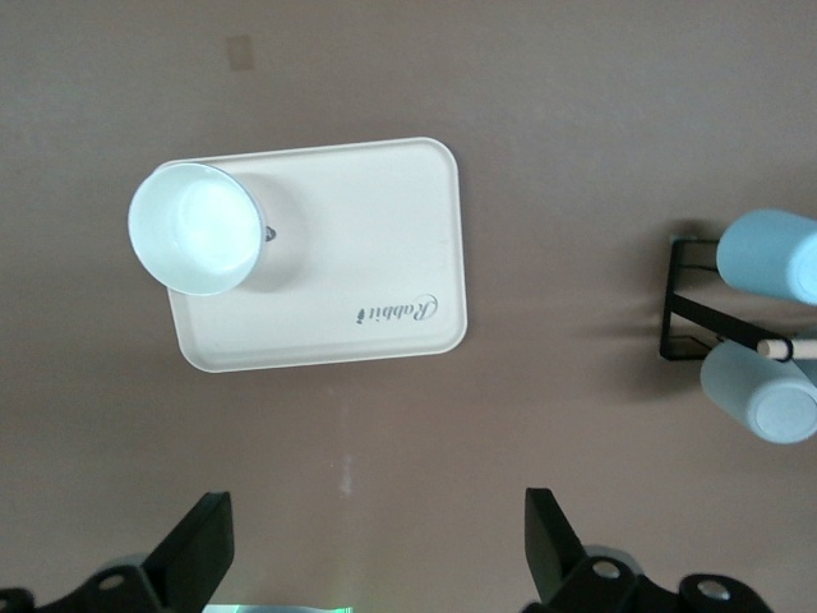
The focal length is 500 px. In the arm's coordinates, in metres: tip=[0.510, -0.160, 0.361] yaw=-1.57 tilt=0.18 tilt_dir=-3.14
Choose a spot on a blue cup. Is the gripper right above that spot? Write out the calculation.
Blue cup: at (767, 249)
Spot straight below the gripper: (401, 277)
Error right in the picture ≈ 0.295 m
Error up in the picture ≈ 0.043 m
Picture right, in the arm's axes = (cos(yaw), sin(yaw)) = (cos(-1.57), sin(-1.57)) = (0.001, -1.000)
Picture up, in the arm's axes = (-sin(yaw), cos(yaw)) = (1.000, 0.001)
Move = error right × picture right + error up × picture up = 0.295 × (0.001, -1.000) + 0.043 × (1.000, 0.001) = (0.043, -0.295) m
New position = tip + move = (0.510, -0.160) + (0.043, -0.295) = (0.553, -0.455) m
Distance to move = √(0.043² + (-0.295)²) = 0.298 m
Lined up (within 0.02 m)? 0.298 ≥ 0.02, so no
